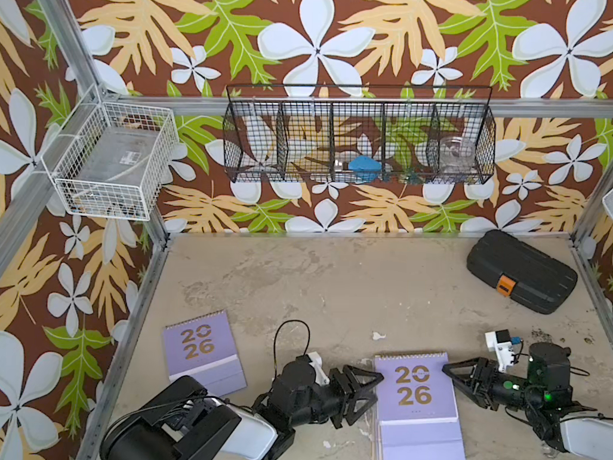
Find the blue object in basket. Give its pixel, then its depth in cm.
(366, 170), 94.5 cm
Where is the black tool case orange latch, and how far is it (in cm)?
(536, 280), 106.1 cm
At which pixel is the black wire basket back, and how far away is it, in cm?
(304, 134), 100.9 cm
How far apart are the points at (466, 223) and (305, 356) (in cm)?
64.3
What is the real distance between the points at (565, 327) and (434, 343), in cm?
32.3
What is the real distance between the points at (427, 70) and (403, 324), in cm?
56.4
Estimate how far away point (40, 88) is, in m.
0.782
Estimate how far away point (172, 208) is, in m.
1.209
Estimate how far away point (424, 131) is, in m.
0.986
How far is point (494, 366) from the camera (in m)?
0.790
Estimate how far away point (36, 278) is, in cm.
77.0
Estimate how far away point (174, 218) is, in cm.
122.9
